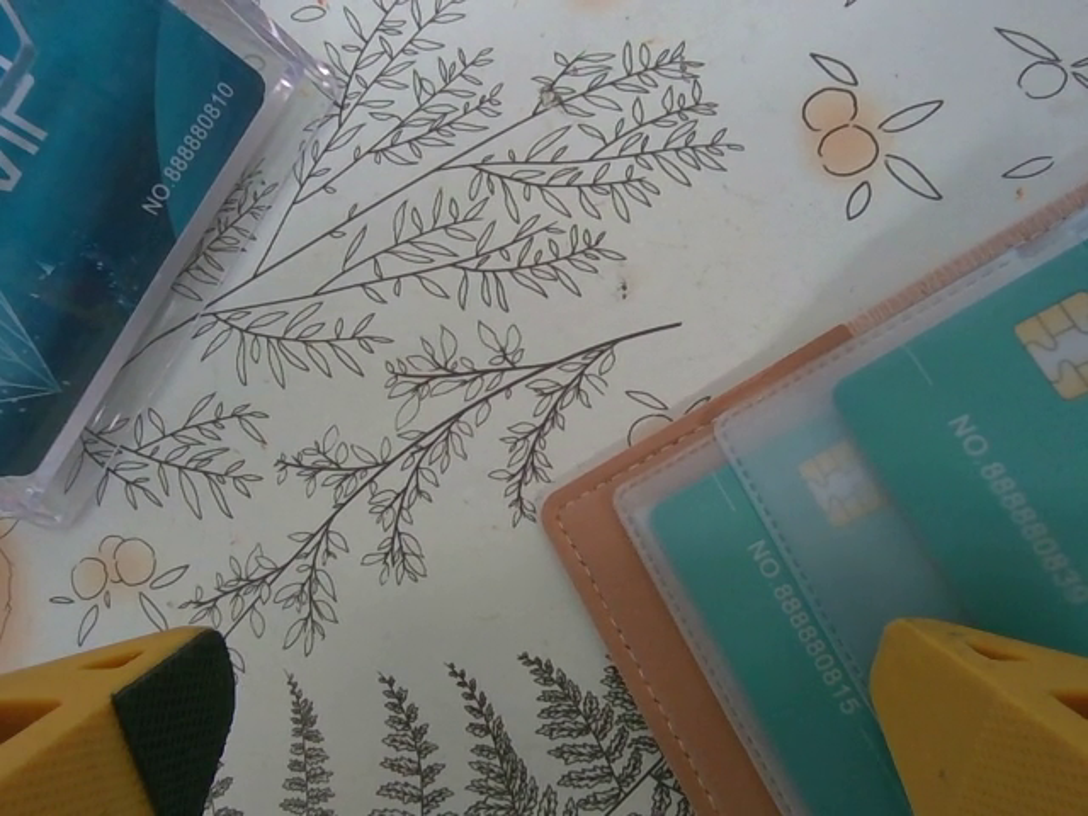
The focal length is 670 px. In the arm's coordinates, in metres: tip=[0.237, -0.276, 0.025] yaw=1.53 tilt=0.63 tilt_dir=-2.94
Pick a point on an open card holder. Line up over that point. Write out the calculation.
Open card holder: at (621, 563)
Going straight down, the gripper lands at: (570, 634)
Error right in the picture ≈ 0.010 m
Error up in the picture ≈ 0.012 m
Picture right, in the arm's axes = (cos(yaw), sin(yaw)) = (cos(1.53), sin(1.53)) = (0.041, 0.999)
Picture up, in the arm's axes = (-sin(yaw), cos(yaw)) = (-0.999, 0.041)
Move = error right · picture right + error up · picture up = 0.010 · (0.041, 0.999) + 0.012 · (-0.999, 0.041) = (-0.012, 0.010) m
New position = tip + move = (0.237, -0.276) + (-0.012, 0.010) = (0.225, -0.266) m
Distance to move = √((-0.012)² + 0.010²) = 0.016 m
Already lined up (within 0.02 m)? 0.016 < 0.02, so yes
